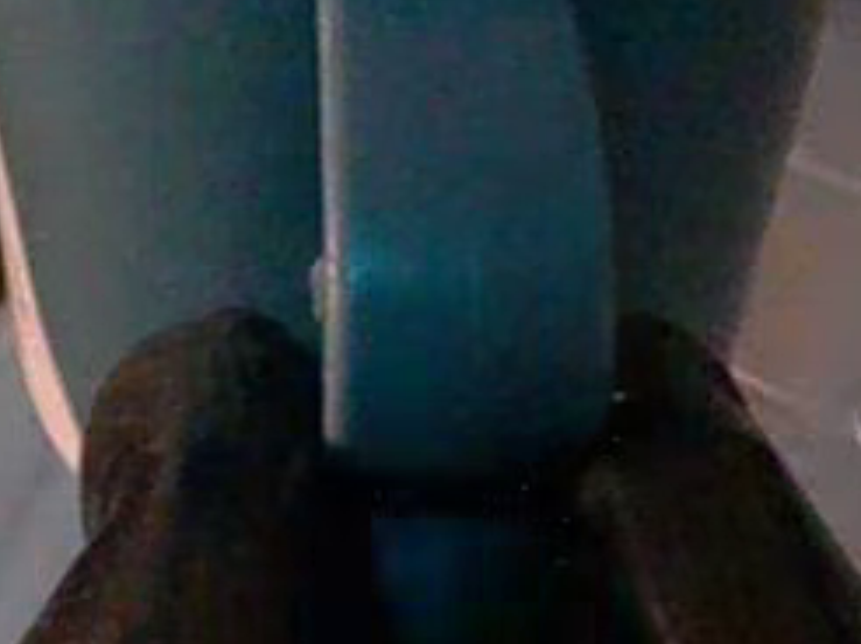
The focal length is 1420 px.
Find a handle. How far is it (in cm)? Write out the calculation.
Location: (467, 295)
Opposite edges: (323, 201), (607, 201)
Span in pixels = 607 - 323 = 284 px
Actual span ≈ 1.5 cm
Depth = focal length × actual span / span in pixels = 1420 × 1.5 / 284 = 7.5 cm
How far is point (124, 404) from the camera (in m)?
0.09
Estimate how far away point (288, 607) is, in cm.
6.9
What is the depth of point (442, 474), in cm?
7.7
